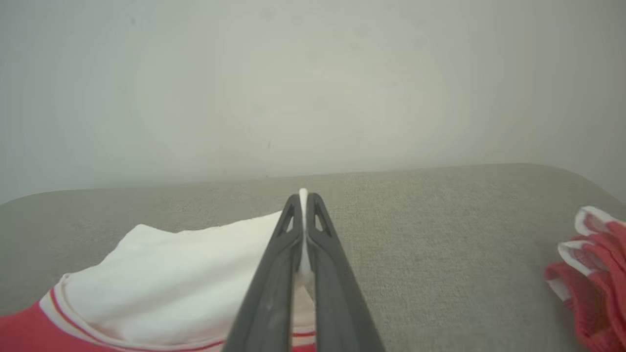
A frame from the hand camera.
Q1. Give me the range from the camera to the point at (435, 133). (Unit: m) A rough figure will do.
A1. ~0.47 m

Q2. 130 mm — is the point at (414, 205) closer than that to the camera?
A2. no

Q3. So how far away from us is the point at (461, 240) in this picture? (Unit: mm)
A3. ~231 mm

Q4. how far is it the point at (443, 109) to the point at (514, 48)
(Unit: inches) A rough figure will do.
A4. ~5 in

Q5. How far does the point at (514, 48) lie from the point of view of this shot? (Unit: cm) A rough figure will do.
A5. ~38 cm

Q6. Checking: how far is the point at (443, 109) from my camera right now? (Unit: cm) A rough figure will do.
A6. ~44 cm

